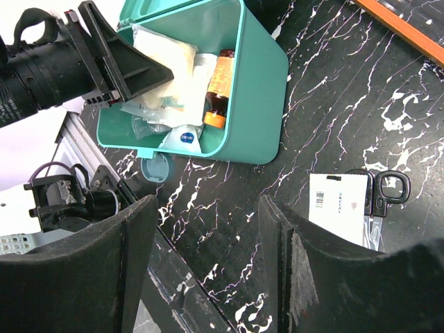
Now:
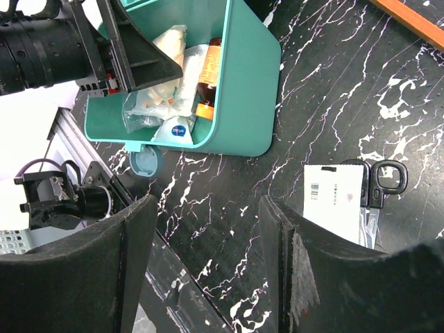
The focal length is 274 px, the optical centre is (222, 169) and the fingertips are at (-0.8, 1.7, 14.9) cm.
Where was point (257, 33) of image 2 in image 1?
[266, 46]
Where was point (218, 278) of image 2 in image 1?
[224, 282]
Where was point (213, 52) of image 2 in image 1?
[222, 63]
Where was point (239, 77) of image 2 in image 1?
[249, 88]
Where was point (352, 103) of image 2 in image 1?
[357, 115]
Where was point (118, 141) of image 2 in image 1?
[130, 147]
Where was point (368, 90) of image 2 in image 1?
[373, 103]
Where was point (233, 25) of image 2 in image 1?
[245, 38]
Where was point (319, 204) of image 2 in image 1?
[324, 212]
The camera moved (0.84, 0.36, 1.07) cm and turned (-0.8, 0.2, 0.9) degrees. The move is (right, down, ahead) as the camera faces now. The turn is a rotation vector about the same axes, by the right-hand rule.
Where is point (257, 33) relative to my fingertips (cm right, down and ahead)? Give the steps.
Match in image 1: (266, 46)
Lens distortion: small
Without the rotation = (266, 46) rotated by (0.8, -0.2, -0.9) degrees = (263, 41)
Disparity in y = 41 − 33 = 8 px, too small to triangulate
Estimated depth ≈ 27.6 cm
Right of the camera = (x − centre x) × depth / focal length = (257 − 222) × 27.6 / 274 = 3.5 cm
Down from the camera = (y − centre y) × depth / focal length = (33 − 169) × 27.6 / 274 = -13.7 cm
From the fingertips = (right, down, depth) − fingertips = (3.5, -13.7, 27.6) − (-0.8, 1.7, 14.9) = (4.3, -15.4, 12.7) cm
If I closed now, would that point be between the fingertips? no
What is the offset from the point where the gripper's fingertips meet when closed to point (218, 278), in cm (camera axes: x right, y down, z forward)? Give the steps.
Match in image 1: (224, 282)
Lens distortion: small
Without the rotation = (224, 282) rotated by (0.8, -0.2, -0.9) degrees = (225, 278)
Disparity in x = 225 − 218 = 7 px, too small to triangulate
Estimated depth ≈ 36.6 cm
Right of the camera = (x − centre x) × depth / focal length = (218 − 222) × 36.6 / 274 = -0.5 cm
Down from the camera = (y − centre y) × depth / focal length = (278 − 169) × 36.6 / 274 = 14.6 cm
From the fingertips = (right, down, depth) − fingertips = (-0.5, 14.6, 36.6) − (-0.8, 1.7, 14.9) = (0.3, 12.9, 21.7) cm
If I closed now, would that point be between the fingertips? no
